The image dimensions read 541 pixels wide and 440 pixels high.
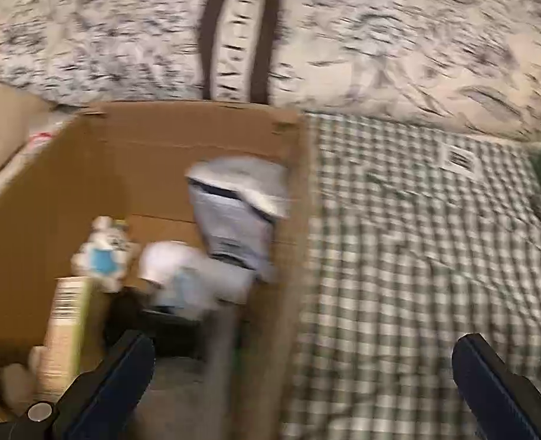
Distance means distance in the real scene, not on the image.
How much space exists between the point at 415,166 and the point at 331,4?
0.295m

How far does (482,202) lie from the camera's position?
401 mm

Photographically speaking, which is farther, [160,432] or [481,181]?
[481,181]

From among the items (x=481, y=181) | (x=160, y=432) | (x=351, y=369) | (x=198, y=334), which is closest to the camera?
(x=160, y=432)

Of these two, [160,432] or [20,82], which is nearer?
[160,432]

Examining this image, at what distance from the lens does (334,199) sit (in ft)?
1.325

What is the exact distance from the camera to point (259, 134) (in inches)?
11.58

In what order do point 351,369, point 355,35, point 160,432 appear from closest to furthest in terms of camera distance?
point 160,432
point 351,369
point 355,35

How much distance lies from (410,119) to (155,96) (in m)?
0.405

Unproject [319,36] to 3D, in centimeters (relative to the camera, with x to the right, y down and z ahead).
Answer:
(6.8, -27.4, 49.2)

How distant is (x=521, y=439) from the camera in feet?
0.185

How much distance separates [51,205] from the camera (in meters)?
0.285

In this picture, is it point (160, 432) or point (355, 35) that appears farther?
point (355, 35)

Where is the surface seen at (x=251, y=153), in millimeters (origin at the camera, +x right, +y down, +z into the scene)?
(-17, -56, 307)

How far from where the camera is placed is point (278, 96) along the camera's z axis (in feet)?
1.657

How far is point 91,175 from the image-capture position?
333 millimetres

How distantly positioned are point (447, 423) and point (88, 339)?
0.916ft

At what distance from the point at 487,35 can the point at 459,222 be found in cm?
34.2

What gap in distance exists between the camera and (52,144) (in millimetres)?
278

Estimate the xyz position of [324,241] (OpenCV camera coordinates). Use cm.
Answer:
(5.6, 2.3, 37.4)

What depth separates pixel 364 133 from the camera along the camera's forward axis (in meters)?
0.496

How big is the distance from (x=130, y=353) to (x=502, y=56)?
2.057ft

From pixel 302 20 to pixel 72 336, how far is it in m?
0.513
